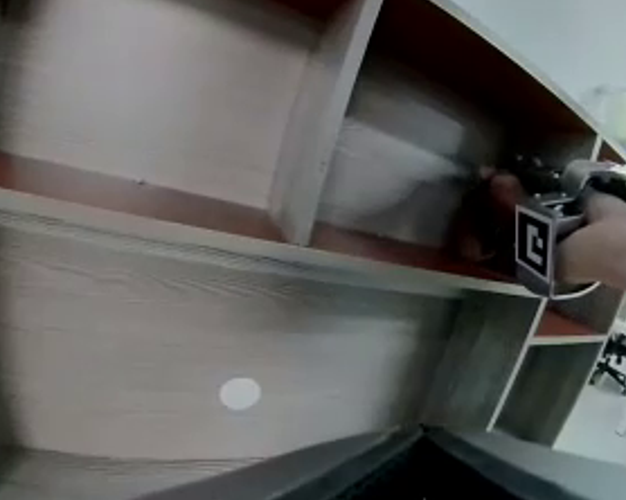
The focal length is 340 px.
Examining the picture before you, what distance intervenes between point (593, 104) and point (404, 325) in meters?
0.423

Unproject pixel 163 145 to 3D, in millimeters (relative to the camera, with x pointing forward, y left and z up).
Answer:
(322, 144, 98)

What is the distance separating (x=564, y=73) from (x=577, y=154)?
0.204 m

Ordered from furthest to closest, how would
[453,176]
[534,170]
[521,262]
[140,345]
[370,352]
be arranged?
[370,352]
[453,176]
[140,345]
[534,170]
[521,262]

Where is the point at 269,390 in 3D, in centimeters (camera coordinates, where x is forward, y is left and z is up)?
(43.3, 6.2, -18.1)

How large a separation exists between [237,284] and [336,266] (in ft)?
0.525

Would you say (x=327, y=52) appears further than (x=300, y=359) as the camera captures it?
No

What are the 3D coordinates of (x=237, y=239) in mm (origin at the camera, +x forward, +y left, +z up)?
(236, 51, 7)

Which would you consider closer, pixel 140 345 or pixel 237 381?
pixel 140 345

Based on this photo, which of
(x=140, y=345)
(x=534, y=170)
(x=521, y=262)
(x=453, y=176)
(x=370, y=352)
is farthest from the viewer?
(x=370, y=352)

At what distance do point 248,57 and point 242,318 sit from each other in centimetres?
27.3

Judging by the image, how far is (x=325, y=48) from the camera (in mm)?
274

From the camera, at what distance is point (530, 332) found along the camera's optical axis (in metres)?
0.356

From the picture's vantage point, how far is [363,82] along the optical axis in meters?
0.351

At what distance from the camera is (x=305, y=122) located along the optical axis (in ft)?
0.909

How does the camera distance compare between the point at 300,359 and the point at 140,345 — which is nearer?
the point at 140,345

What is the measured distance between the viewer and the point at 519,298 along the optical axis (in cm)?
37.9

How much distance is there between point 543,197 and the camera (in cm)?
23.3

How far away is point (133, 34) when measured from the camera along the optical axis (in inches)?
11.21

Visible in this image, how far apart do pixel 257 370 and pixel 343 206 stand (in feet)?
0.742

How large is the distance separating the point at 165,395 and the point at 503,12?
650 millimetres

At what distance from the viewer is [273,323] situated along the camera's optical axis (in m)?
0.405

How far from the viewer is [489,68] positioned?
0.916 feet
